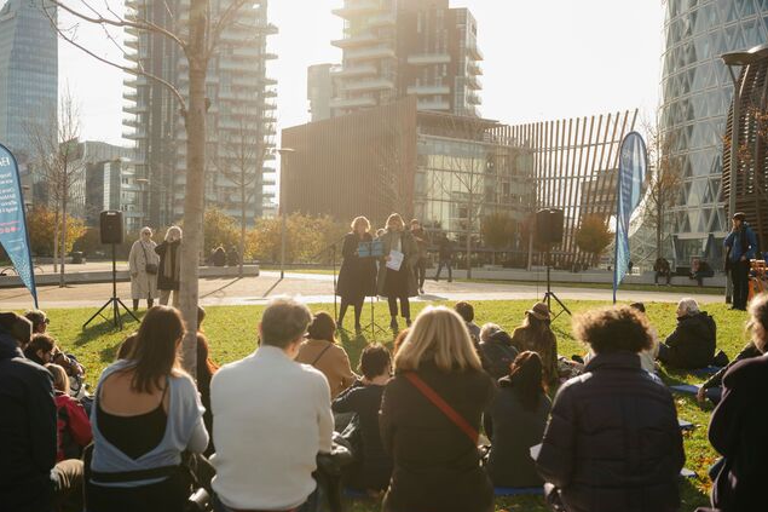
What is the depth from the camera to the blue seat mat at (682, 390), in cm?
914.8
